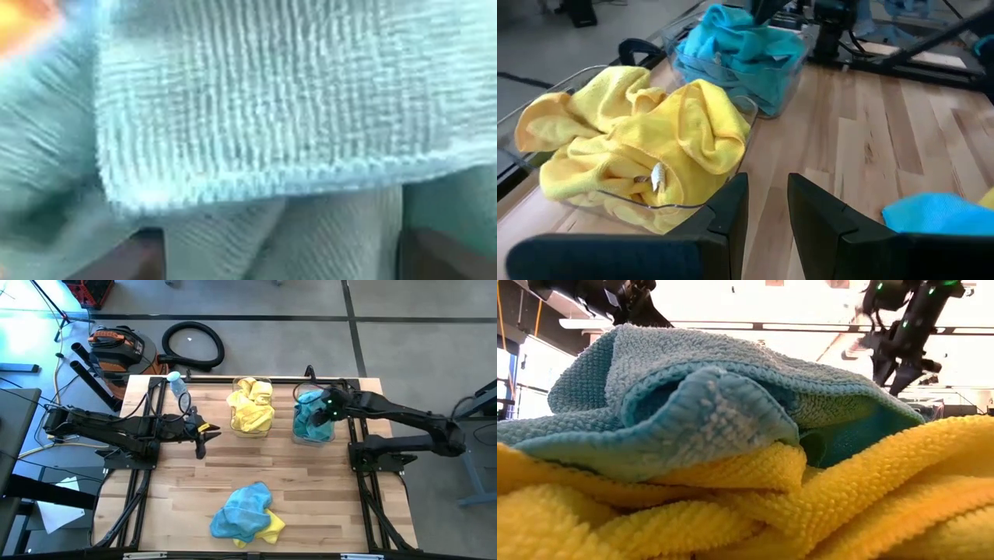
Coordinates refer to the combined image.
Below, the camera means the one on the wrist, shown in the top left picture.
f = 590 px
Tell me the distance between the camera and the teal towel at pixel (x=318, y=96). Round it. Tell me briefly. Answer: Roughly 9 cm from the viewpoint.
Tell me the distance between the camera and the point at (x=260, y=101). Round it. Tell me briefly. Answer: Roughly 9 cm from the viewpoint.
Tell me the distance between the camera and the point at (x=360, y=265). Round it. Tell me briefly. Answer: Roughly 10 cm from the viewpoint.
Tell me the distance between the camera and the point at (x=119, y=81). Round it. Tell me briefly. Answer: Roughly 10 cm from the viewpoint.
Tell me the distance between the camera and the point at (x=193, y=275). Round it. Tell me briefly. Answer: Roughly 11 cm from the viewpoint.
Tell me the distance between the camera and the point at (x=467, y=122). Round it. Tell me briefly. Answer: Roughly 9 cm from the viewpoint.
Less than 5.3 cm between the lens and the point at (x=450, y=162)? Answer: no
